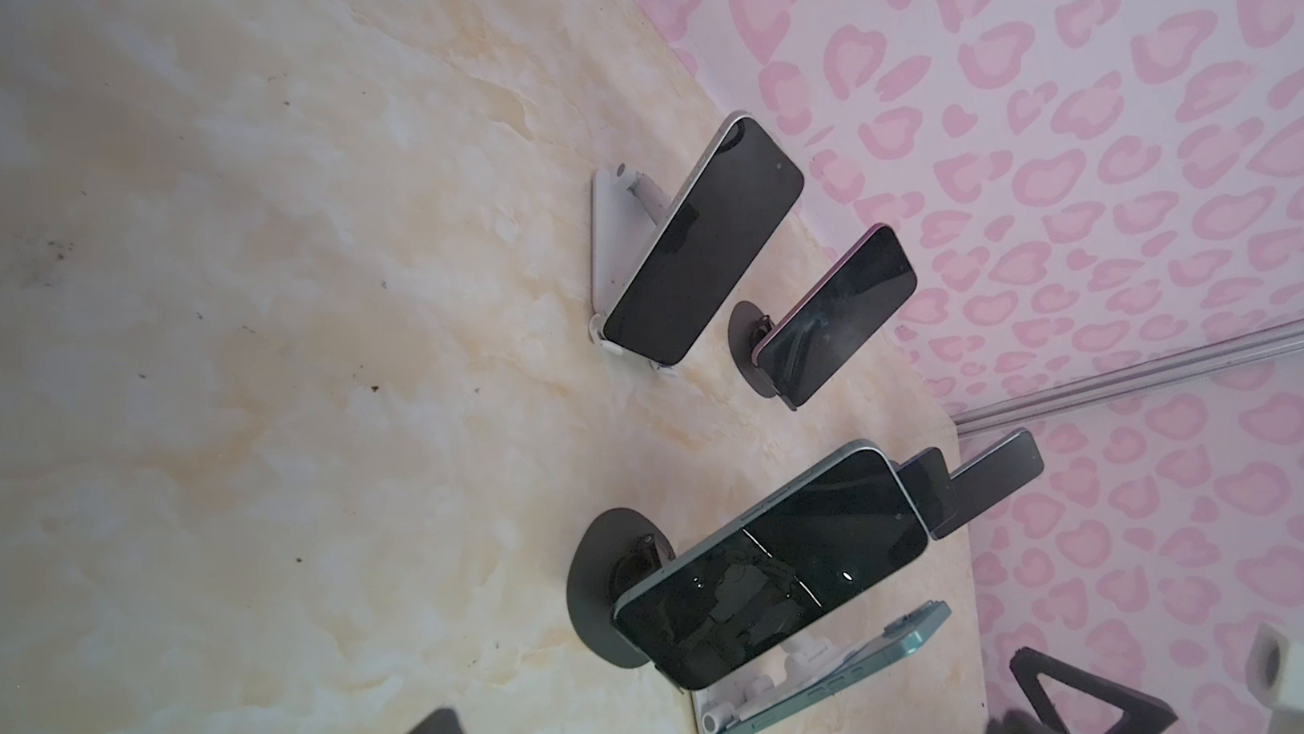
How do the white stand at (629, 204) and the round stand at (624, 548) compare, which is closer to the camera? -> the round stand
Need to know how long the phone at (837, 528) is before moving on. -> about 0.146 m
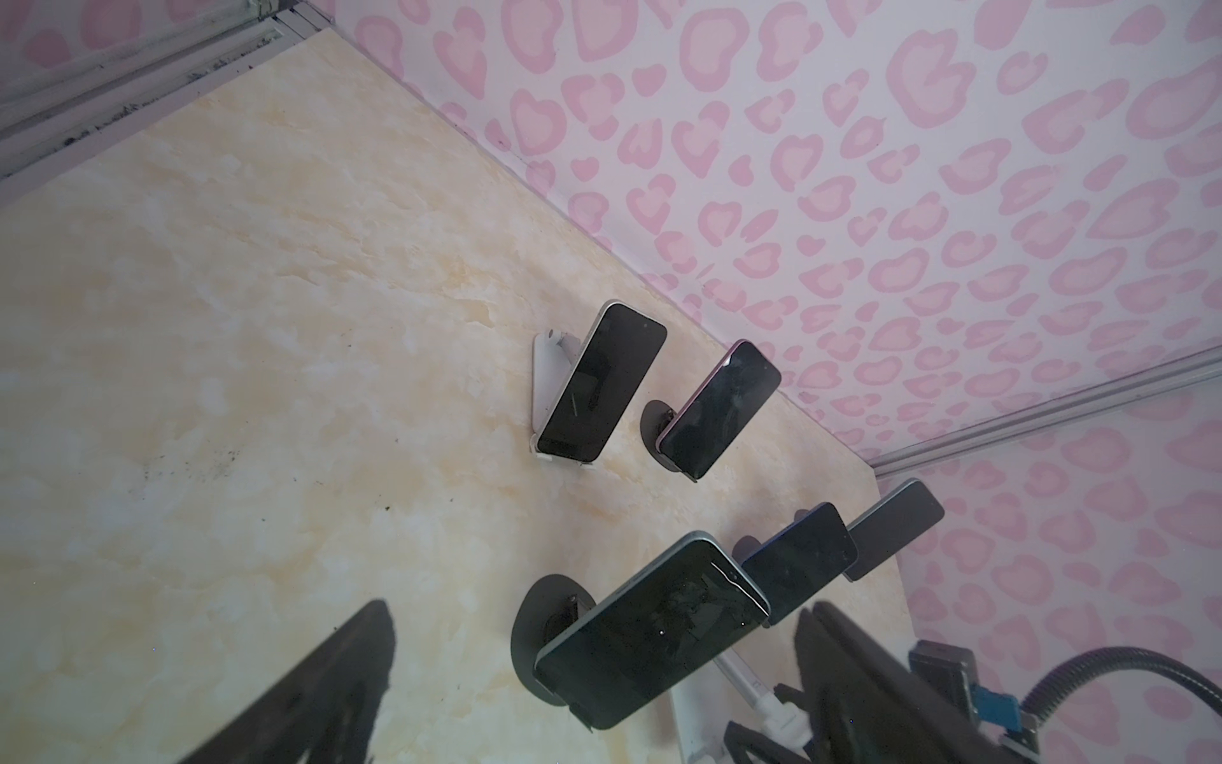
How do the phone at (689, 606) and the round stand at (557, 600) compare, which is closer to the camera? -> the phone
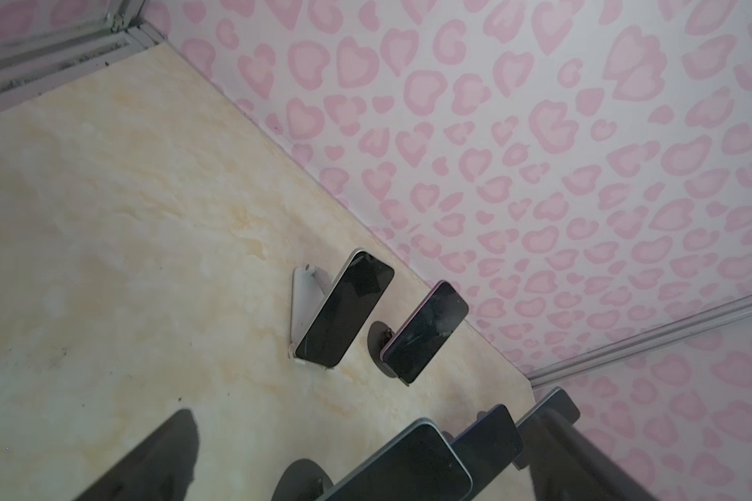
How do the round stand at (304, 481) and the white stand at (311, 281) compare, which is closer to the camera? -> the round stand
